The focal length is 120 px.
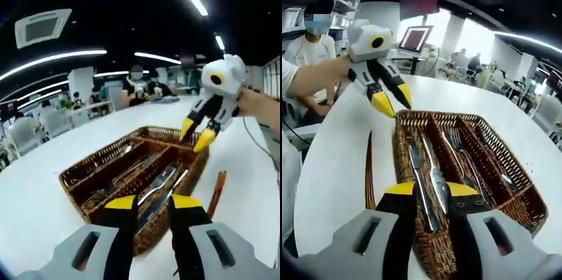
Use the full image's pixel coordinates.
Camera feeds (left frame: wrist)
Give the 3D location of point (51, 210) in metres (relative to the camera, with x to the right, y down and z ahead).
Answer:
(-0.216, 0.163, 0.200)

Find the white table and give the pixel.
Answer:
(35, 198)

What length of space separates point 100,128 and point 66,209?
1.900 feet

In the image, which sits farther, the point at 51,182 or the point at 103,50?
the point at 103,50

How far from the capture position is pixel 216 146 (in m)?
0.340

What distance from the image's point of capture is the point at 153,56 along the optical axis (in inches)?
136.80

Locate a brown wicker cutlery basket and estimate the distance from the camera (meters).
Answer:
(79,171), 0.292 meters

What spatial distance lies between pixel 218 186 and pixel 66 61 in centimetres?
424.2

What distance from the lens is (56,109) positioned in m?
1.632

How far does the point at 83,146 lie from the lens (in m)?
0.526

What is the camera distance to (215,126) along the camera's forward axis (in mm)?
190

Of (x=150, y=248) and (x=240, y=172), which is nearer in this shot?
(x=150, y=248)

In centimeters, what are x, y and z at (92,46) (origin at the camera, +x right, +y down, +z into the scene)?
(-133.2, -253.9, 244.8)

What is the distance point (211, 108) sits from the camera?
216 millimetres

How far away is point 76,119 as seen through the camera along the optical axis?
2.145 m

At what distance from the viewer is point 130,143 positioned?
0.399 m

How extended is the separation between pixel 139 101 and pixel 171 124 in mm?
869

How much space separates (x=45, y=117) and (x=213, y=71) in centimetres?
214.2

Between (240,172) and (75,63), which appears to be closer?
(240,172)
